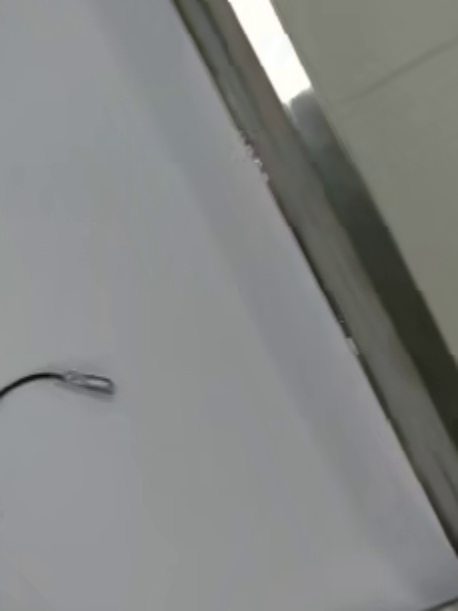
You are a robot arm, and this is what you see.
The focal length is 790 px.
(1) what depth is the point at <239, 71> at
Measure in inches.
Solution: 10.6 in
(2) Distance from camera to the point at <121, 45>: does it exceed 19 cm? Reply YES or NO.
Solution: YES
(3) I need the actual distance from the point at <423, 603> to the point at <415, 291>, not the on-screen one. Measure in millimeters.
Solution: 110 mm
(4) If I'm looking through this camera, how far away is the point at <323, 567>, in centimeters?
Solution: 26.7 cm
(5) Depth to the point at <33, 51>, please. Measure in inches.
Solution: 11.2 in
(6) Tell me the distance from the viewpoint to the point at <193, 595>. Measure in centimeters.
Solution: 27.0 cm
